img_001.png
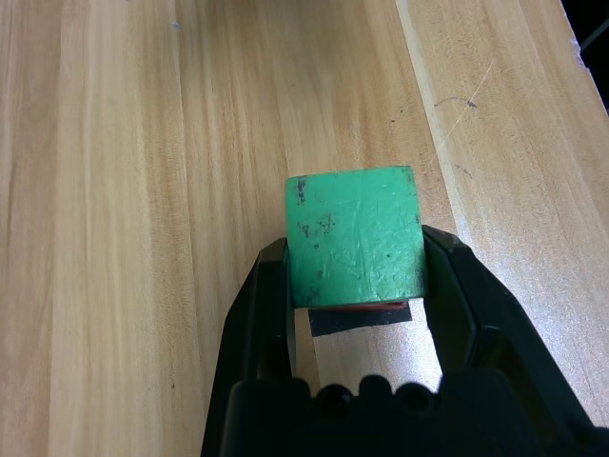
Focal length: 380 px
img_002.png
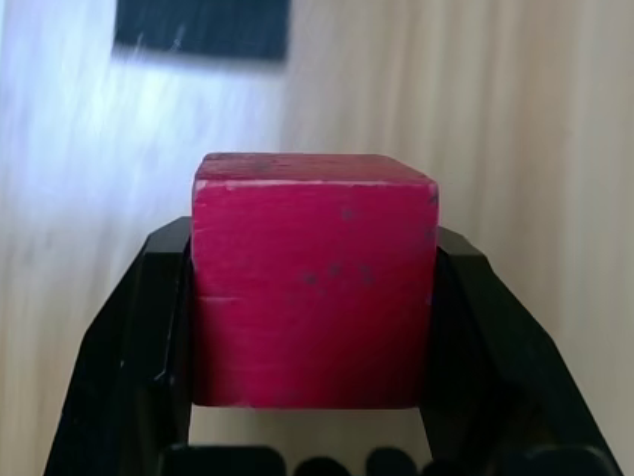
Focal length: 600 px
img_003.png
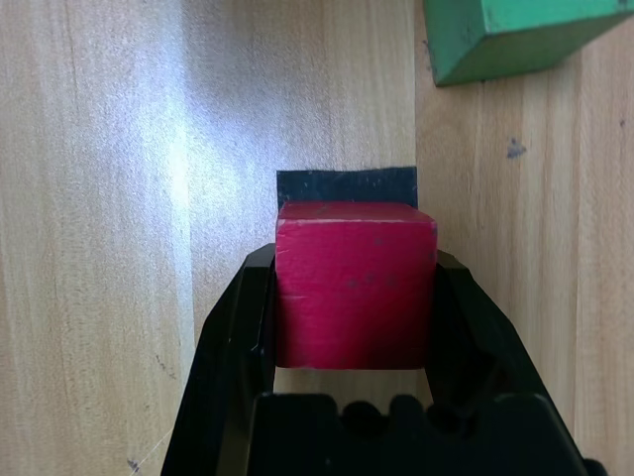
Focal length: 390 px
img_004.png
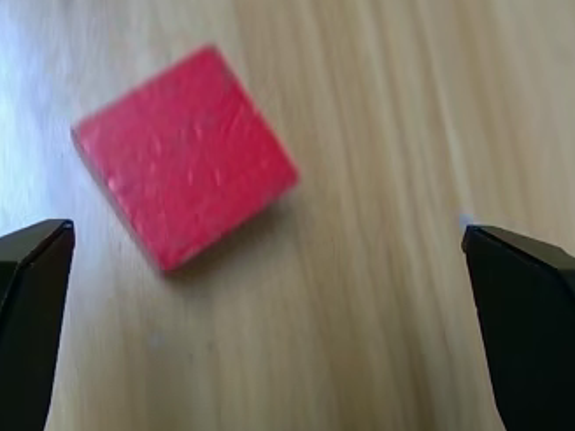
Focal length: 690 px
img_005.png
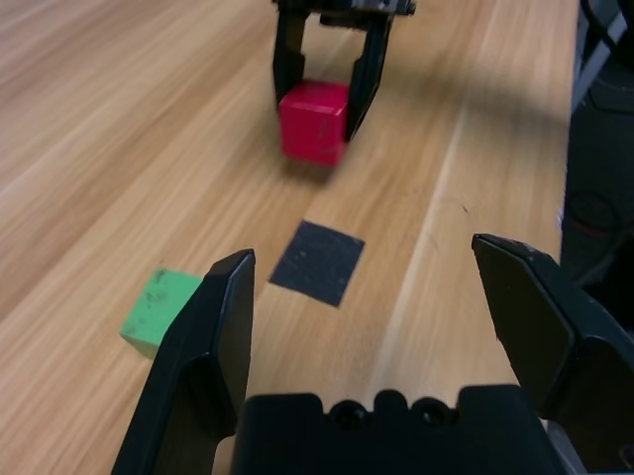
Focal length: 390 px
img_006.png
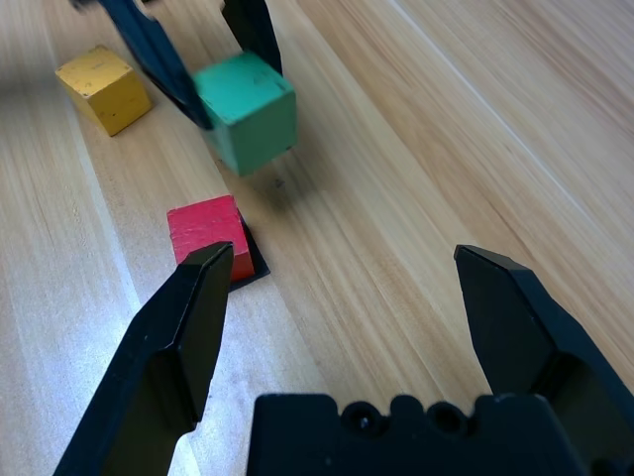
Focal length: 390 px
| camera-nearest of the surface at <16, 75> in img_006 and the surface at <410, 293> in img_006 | the surface at <410, 293> in img_006 |
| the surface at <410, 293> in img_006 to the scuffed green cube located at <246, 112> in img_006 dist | 15.2 centimetres |
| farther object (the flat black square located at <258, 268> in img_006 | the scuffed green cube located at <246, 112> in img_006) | the flat black square |
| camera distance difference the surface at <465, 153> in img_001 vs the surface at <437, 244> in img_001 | 9.9 centimetres |
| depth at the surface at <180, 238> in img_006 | 21.4 centimetres |
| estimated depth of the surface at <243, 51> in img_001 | 23.1 centimetres |
